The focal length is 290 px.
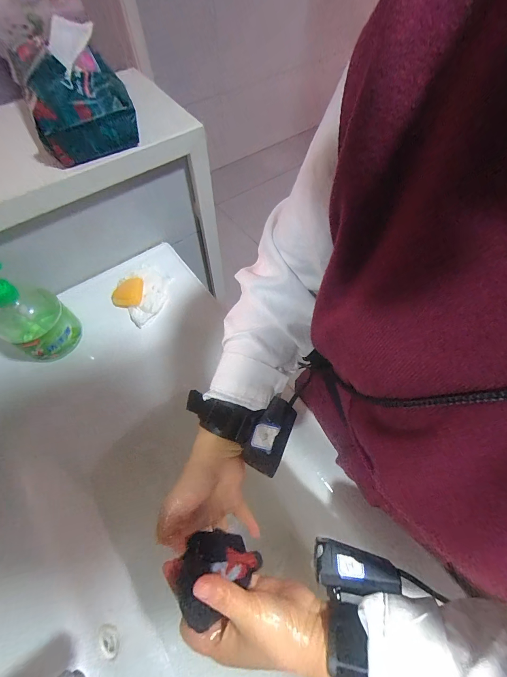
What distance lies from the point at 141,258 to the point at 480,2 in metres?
0.514

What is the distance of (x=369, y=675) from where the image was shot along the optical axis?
20.0 centimetres

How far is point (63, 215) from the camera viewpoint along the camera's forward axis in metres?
0.407

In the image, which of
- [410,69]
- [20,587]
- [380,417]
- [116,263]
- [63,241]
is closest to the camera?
[410,69]

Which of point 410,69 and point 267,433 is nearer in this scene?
point 410,69

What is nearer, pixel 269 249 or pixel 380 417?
pixel 380 417

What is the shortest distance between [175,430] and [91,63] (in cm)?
54.2

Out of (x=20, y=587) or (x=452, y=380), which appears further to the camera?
(x=20, y=587)

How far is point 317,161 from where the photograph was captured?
0.205 m

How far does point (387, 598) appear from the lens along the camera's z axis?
9.23 inches

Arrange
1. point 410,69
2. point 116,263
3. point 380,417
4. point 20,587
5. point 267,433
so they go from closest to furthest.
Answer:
point 410,69 → point 380,417 → point 267,433 → point 20,587 → point 116,263

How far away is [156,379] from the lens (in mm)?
502

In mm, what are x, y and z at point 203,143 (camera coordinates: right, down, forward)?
(-76, -294, 444)

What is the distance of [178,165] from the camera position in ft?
1.466

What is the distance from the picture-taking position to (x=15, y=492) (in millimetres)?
393

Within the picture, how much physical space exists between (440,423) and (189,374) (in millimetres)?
417

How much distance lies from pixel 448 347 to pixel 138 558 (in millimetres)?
471

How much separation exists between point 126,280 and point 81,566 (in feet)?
1.335

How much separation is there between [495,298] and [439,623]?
0.789 feet

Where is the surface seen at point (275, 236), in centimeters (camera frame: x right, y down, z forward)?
(2.1, -9.7, 28.0)

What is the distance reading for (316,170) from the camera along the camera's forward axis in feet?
0.678

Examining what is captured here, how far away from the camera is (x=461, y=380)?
0.151m

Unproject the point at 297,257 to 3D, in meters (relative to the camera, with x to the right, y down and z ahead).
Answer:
(0.040, -0.074, 0.269)
